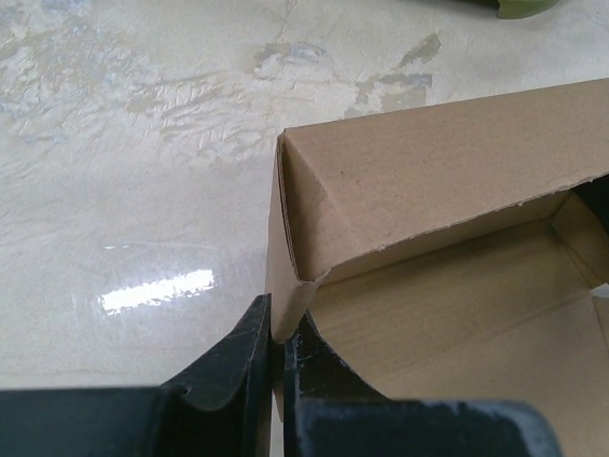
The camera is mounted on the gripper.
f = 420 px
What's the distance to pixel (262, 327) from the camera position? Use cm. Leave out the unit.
11.2

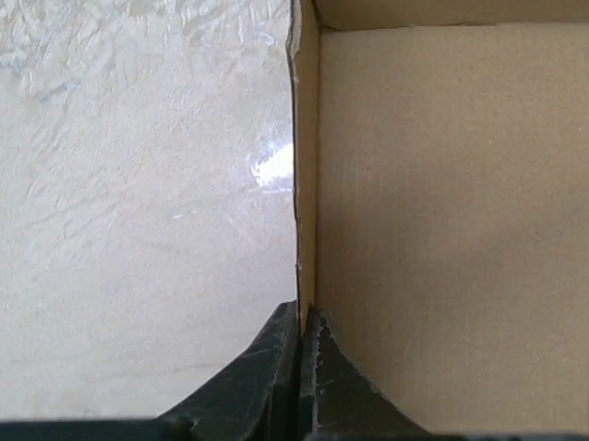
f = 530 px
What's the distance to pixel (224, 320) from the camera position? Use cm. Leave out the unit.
23.4

